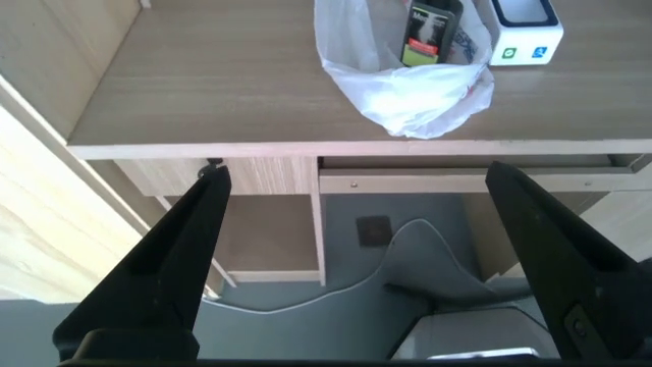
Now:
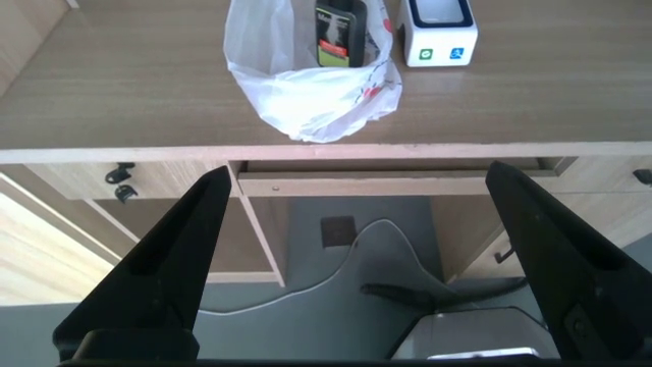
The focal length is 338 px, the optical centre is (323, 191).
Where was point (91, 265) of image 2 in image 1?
hidden
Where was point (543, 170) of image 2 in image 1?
[616, 167]
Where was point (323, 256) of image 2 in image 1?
[361, 255]
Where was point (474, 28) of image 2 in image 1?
[559, 26]
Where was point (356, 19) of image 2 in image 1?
[454, 18]
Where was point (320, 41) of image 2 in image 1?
[409, 39]
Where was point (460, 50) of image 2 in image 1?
[543, 49]
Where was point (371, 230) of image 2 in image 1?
[407, 230]
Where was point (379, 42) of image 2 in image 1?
[479, 40]
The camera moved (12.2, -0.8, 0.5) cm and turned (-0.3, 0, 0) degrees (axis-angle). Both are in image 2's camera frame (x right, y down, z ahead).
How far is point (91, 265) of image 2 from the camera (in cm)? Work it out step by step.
In image 1: hidden, so can't triangulate
Depth ≈ 73.4 cm
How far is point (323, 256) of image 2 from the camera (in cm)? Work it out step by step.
In image 1: (361, 255)
Lens distortion: small
With the camera's turn undone = (361, 255) rotated by (0.3, 0, 0) degrees = (361, 253)
Shift in x = 361 - 323 = 38 px
Pixels from centre = 361 - 323 = 38 px
Depth = (focal length · move right - pixels from centre · move ahead) / shift = (338 · 12.2 - 38 · 0.5) / 38 = (4123.6 - 19) / 38 = 4104.6 / 38 = 108.0 cm
